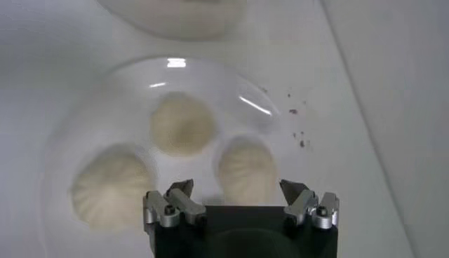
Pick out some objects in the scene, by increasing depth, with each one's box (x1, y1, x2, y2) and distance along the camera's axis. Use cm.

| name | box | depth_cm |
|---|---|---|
| white steamed bun | [71, 154, 154, 230] | 22.5 |
| clear plate | [40, 57, 301, 258] | 28.8 |
| white steamed bun | [150, 93, 215, 156] | 31.8 |
| white steamed bun | [218, 140, 277, 205] | 32.8 |

